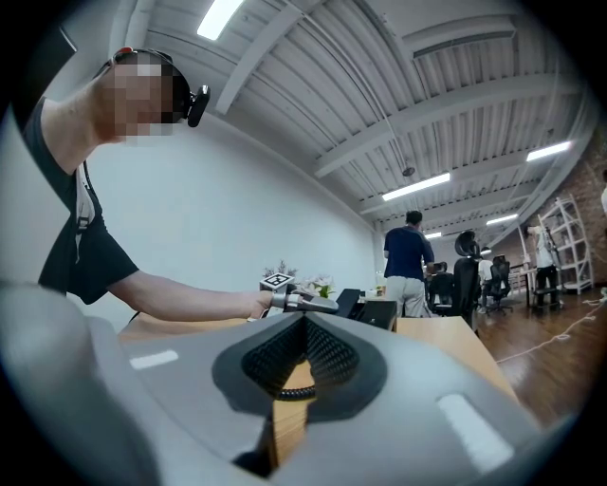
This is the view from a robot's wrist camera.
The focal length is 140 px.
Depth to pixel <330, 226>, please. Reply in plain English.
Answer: From the look of it, pixel <330, 226> is 2.55 m from the camera.
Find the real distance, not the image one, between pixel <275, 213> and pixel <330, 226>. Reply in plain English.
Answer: The distance of pixel <275, 213> from pixel <330, 226> is about 1.15 m.
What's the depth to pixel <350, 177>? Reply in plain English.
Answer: The camera depth at pixel <350, 177> is 2.72 m.
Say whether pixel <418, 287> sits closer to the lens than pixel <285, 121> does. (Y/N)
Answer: Y
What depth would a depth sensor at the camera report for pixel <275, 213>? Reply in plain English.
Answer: The range from the camera to pixel <275, 213> is 1.75 m.
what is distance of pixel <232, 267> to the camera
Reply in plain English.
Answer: The distance between the camera and pixel <232, 267> comes out to 1.31 m.
